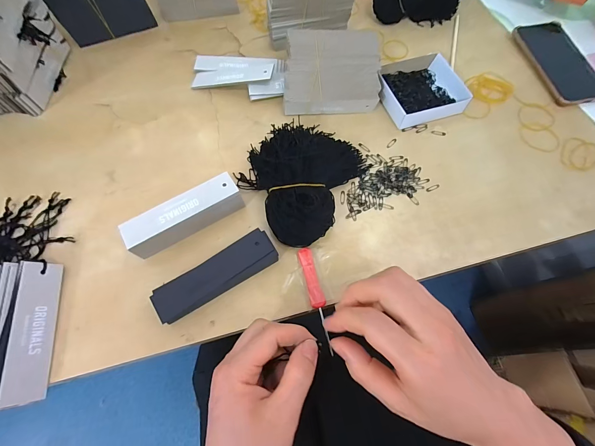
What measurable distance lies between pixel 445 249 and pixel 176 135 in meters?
0.38

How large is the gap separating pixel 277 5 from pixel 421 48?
247 millimetres

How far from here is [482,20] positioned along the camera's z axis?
508 mm

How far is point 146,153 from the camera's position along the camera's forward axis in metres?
0.38

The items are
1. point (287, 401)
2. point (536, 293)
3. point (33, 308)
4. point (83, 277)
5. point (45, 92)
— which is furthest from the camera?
point (536, 293)

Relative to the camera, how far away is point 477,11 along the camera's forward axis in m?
0.52

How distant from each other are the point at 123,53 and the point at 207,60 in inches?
5.78

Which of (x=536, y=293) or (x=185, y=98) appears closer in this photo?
(x=185, y=98)

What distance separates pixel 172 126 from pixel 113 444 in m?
1.03

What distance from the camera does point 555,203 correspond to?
35.4cm

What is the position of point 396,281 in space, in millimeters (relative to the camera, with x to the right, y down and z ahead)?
(71, 42, 202)

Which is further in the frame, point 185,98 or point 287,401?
point 185,98

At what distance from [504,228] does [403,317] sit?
0.24 metres

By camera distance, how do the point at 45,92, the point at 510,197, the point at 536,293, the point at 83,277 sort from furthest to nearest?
the point at 536,293
the point at 45,92
the point at 510,197
the point at 83,277

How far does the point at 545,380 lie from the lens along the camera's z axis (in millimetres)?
625

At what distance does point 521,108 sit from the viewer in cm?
42.0

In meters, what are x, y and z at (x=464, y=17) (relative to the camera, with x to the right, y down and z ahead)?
(0.299, -0.369, 0.506)

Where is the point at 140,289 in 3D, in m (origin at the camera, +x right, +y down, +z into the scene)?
(-0.166, 0.071, 0.299)

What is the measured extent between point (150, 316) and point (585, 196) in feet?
1.73

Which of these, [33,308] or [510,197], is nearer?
[33,308]

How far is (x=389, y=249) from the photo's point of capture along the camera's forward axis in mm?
319

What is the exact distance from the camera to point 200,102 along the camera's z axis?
0.42 m

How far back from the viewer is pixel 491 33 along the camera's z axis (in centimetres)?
49.2
